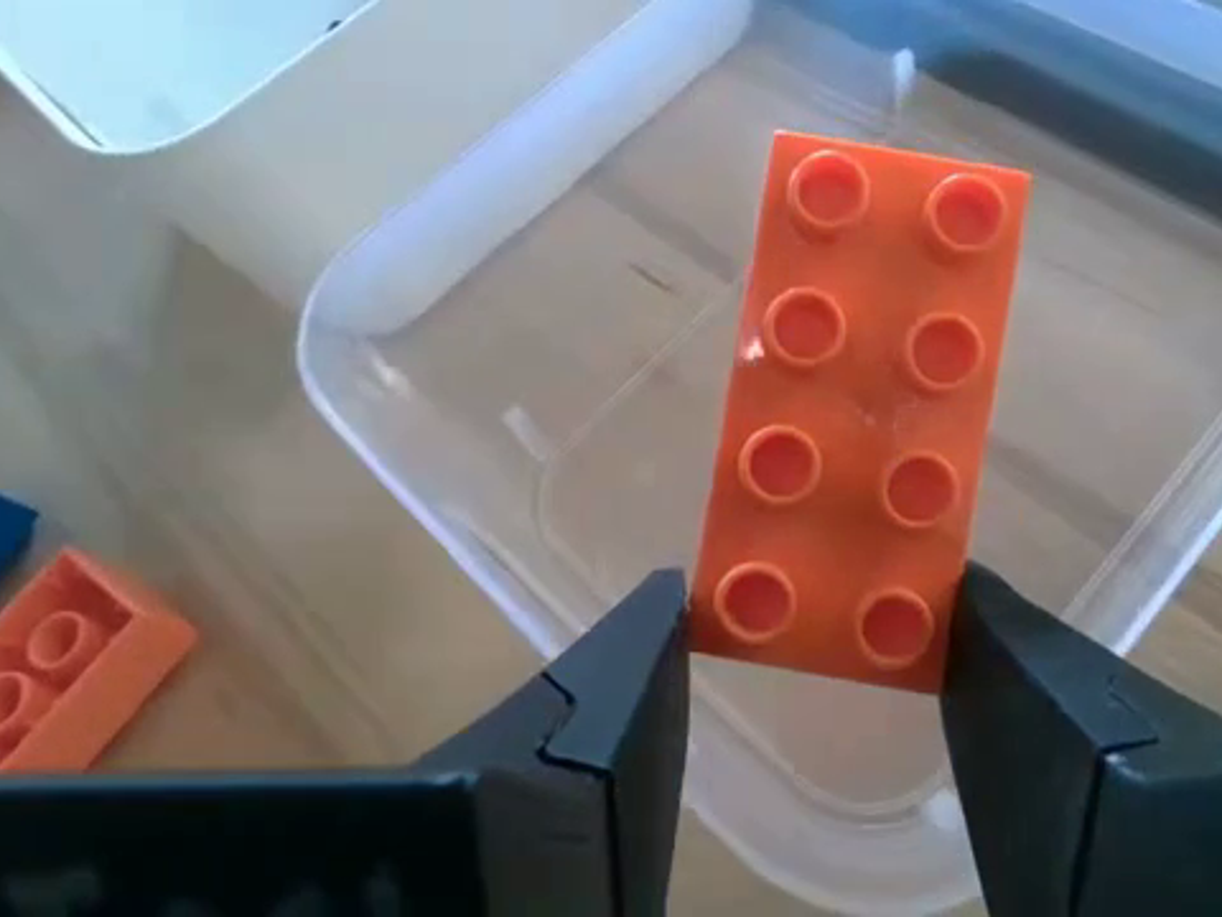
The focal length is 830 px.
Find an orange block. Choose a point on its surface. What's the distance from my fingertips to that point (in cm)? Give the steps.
Where the fingertips would meet: at (810, 600), depth ≈ 10.9 cm
Orange block: at (866, 520), depth ≈ 9.9 cm
Ahead = object depth - fingertip depth = 9.9 - 10.9 = -1.0 cm
Right of the fingertips ≈ 0.6 cm
Down from the fingertips ≈ -1.1 cm
Distance = √(ahead² + right² + down²) = √((-1.0)² + 0.6² + (-1.1)²) = 1.6 cm
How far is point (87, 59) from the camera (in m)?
0.249
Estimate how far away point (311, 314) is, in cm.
23.1
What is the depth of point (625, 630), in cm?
8.4
